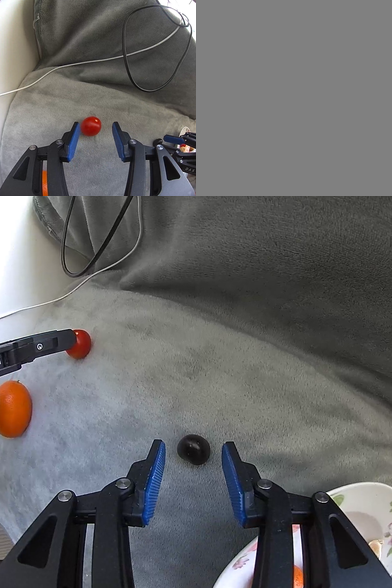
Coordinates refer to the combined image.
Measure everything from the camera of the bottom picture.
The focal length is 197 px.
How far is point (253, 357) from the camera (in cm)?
15.1
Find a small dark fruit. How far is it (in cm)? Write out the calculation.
Pixel: (193, 449)
Endpoints: (179, 441), (209, 456)
Size in the image = sqrt((209 - 179)^2 + (456 - 441)^2) = 34 px
True size ≈ 2.3 cm
Depth = focal length * true size / size in the image = 197 * 2.3 / 34 = 13.3 cm
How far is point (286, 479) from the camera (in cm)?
12.2
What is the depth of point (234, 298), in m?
0.159
